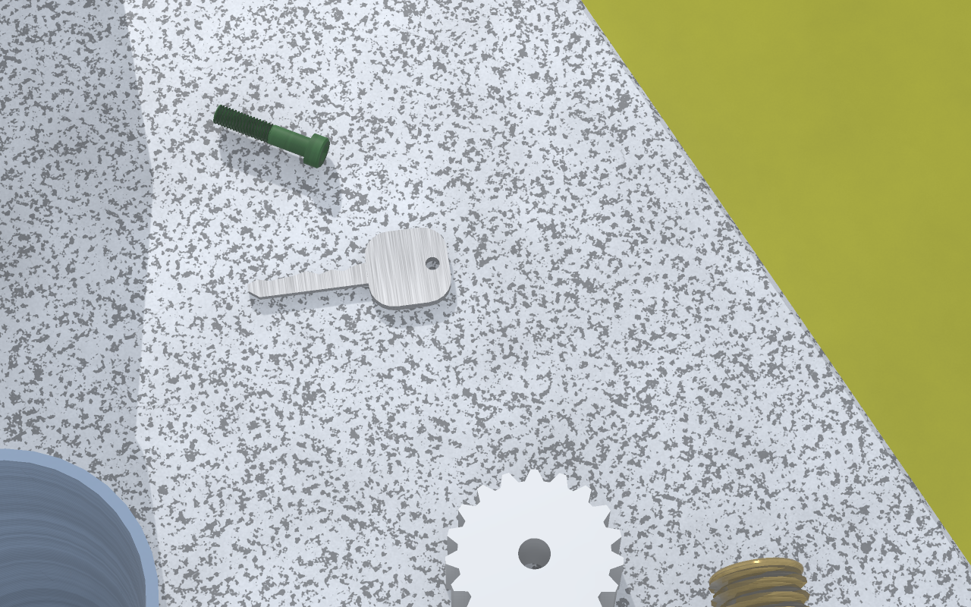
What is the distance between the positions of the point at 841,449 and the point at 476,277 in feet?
0.372

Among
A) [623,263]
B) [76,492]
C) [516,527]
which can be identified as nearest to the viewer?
[76,492]

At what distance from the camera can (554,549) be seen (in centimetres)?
73.6

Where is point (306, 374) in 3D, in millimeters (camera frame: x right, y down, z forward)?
(-50, 20, 778)

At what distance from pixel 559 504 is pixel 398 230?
0.101m

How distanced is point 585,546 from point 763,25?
33.86 inches

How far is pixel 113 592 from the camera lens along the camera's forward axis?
2.342 feet

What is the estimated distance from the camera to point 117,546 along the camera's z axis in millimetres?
684

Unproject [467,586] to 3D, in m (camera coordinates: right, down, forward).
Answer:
(-0.005, 0.074, 0.732)

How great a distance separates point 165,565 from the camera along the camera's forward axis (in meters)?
0.756

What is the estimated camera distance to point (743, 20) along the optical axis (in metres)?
1.559

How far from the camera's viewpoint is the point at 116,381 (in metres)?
0.777

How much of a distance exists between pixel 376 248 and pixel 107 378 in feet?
0.275

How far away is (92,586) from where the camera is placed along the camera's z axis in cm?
72.3

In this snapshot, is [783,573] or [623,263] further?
[623,263]

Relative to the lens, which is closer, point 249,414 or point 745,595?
point 745,595

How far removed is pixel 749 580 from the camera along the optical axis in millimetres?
717
